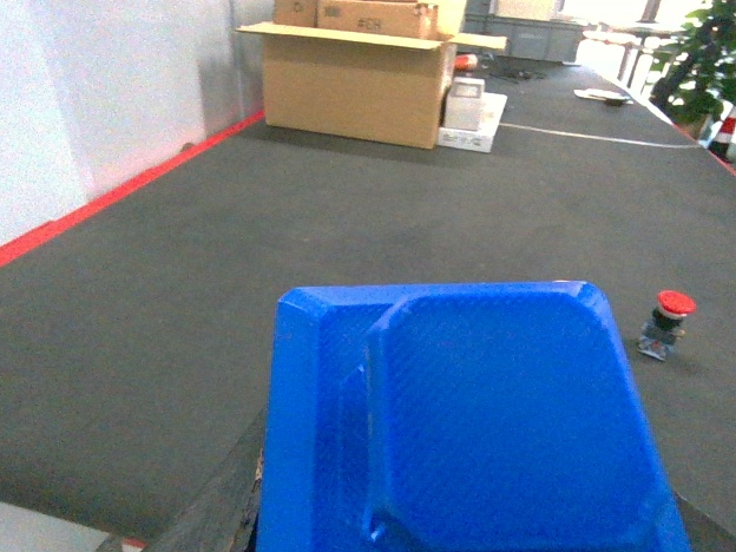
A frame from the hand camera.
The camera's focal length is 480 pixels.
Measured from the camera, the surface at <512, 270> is 73.9 cm away.
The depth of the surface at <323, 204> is 91.0 cm.
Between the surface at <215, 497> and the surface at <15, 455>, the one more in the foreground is the surface at <215, 497>.
